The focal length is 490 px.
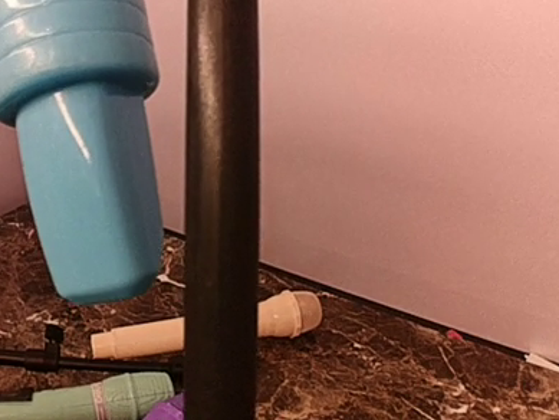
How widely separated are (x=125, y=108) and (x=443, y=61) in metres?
0.44

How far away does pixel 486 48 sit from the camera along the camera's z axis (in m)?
0.42

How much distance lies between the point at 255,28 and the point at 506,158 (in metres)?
0.44

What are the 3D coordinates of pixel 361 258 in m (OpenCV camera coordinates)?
(0.099, 0.057, 0.586)

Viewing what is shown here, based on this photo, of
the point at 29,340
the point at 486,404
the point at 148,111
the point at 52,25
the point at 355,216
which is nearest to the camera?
the point at 52,25

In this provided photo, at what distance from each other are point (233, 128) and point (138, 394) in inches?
14.44

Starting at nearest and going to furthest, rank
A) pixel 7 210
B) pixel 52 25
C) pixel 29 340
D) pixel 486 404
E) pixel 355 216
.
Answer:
pixel 52 25
pixel 486 404
pixel 29 340
pixel 355 216
pixel 7 210

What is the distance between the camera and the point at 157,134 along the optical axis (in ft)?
2.22

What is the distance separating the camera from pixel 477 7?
0.41 m

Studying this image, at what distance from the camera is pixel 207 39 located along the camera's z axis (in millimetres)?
72

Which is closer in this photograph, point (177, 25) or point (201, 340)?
point (201, 340)

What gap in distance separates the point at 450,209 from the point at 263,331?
0.764 ft

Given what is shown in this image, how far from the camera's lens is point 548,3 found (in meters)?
0.38

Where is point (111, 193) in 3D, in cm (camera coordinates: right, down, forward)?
(-2.6, -0.3, 7.4)

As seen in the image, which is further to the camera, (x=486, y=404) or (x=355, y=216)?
(x=355, y=216)

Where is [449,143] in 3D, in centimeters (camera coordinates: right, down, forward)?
(17.3, -6.7, 47.9)

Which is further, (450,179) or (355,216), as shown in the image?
(355,216)

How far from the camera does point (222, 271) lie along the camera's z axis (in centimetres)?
7.1

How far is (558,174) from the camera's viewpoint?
43.0 centimetres

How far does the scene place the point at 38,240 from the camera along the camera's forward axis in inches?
26.25

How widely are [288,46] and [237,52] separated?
482mm

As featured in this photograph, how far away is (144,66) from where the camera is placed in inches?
3.08

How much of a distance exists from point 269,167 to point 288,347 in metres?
0.22
